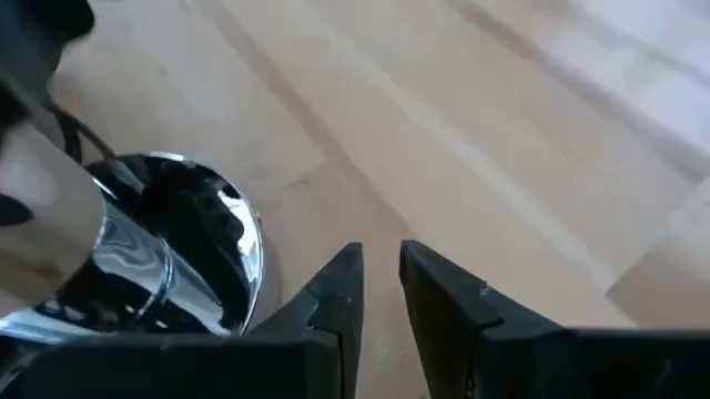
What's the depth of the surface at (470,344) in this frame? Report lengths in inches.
The camera is 2.6 in from the surface at (470,344).

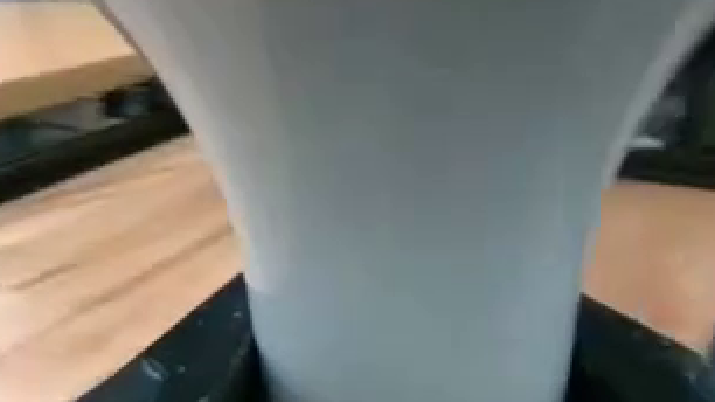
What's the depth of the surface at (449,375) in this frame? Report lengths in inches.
The camera is 2.8 in from the surface at (449,375).

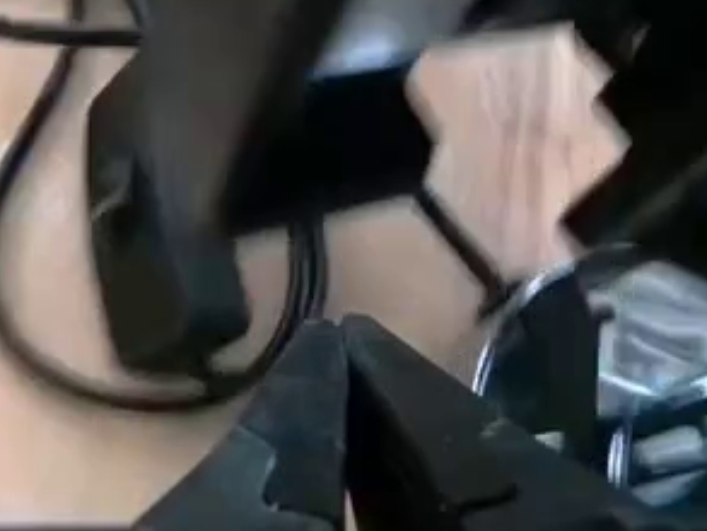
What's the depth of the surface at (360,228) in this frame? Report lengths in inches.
The camera is 6.9 in from the surface at (360,228).

